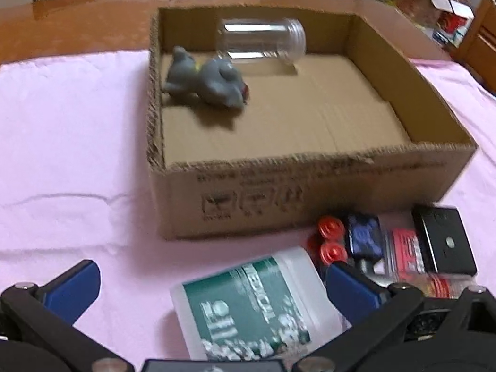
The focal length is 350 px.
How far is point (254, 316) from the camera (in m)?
0.173
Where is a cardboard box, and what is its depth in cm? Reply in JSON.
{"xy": [352, 128], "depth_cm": 31.5}
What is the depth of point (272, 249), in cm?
24.6
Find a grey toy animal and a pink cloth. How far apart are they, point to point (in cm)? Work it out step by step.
Grey toy animal: pixel (218, 83), depth ≈ 28.5 cm
Pink cloth: pixel (50, 185), depth ≈ 27.0 cm
Difference across the image ≈ 16.3 cm
Depth difference = 28.5 − 27.0 = 1.5 cm
Total distance = √(difference across the image² + depth difference²) = √(16.3² + 1.5²) = 16.4 cm
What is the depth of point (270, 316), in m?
0.173
